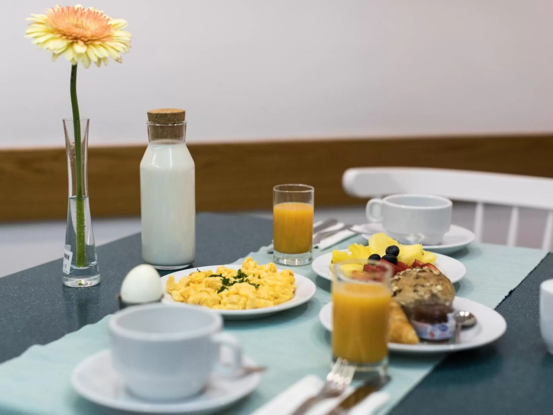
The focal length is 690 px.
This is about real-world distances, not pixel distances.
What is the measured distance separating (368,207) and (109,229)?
135 centimetres

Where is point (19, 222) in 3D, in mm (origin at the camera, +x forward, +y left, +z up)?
(2492, 936, -53)

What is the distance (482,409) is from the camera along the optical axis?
0.78 metres

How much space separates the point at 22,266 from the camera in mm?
2553

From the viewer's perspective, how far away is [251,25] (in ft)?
8.14

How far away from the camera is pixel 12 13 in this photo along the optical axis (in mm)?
2301

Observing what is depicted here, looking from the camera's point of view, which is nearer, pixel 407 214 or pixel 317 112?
pixel 407 214

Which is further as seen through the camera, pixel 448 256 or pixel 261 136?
pixel 261 136

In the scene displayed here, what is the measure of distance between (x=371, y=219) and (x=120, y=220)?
4.32ft

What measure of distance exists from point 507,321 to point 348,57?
169 centimetres

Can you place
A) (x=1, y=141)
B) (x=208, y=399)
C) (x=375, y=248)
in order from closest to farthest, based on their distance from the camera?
(x=208, y=399)
(x=375, y=248)
(x=1, y=141)

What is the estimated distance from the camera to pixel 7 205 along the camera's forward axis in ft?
7.91

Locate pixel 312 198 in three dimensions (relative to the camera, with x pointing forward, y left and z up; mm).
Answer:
(1333, -70, 17)

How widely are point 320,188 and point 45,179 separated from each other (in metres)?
1.00

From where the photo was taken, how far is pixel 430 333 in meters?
0.90

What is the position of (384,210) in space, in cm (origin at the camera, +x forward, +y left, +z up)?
(145, -23, -1)

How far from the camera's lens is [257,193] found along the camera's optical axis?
2575 mm

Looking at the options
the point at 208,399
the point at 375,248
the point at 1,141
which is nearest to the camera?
the point at 208,399

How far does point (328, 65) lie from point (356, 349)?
1.87 m

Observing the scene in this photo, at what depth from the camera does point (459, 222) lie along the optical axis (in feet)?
9.23

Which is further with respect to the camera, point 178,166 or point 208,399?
point 178,166

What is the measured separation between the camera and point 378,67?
259 cm

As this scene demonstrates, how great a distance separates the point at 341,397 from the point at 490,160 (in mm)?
2085
